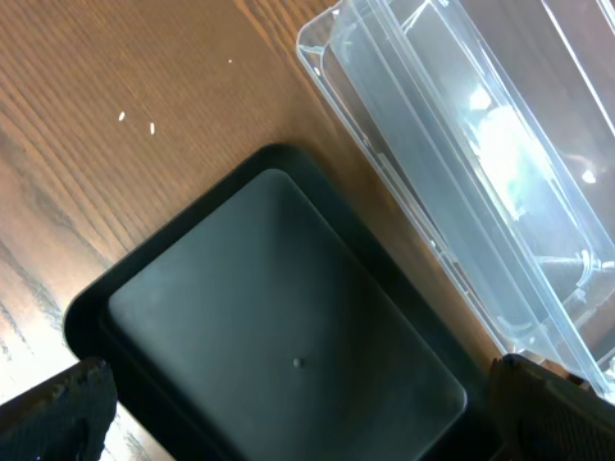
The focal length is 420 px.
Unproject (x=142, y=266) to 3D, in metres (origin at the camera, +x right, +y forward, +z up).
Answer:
(-0.113, 0.283, -0.025)

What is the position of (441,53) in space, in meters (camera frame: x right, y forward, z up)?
(0.111, 0.347, 0.148)

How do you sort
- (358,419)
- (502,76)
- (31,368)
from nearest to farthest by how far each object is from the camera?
(31,368) → (358,419) → (502,76)

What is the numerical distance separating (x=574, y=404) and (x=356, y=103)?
11.30 inches

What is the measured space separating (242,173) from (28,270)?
6.17 inches

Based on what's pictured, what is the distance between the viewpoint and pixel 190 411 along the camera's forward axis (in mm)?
287

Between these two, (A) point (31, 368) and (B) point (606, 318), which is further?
(B) point (606, 318)

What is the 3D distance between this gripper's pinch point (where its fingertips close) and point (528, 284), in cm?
21.2

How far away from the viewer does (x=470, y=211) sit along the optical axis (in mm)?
270

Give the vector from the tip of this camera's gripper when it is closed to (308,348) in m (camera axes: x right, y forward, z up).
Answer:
(0.003, 0.211, -0.053)

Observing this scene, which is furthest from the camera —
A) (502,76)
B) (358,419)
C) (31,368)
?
(502,76)

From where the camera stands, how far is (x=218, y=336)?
11.53 inches

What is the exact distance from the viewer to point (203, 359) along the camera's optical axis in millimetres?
290

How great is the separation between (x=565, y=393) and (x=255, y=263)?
0.801 feet

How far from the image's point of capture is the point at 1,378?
26.5cm

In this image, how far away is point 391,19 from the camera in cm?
22.5

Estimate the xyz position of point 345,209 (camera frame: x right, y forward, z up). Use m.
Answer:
(0.028, 0.316, 0.016)

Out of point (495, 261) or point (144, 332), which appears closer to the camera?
point (144, 332)

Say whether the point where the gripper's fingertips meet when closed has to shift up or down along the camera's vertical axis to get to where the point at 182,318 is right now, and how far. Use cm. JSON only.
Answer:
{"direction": "down", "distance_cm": 2.7}

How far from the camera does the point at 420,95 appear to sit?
0.230m

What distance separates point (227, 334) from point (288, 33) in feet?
0.755

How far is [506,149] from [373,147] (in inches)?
4.81

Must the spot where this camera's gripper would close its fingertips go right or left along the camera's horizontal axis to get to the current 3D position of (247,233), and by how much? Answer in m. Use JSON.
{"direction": "left", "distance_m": 0.040}

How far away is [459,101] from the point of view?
13.72 inches

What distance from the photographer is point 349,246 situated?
0.317m

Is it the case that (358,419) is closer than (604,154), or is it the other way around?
(358,419)
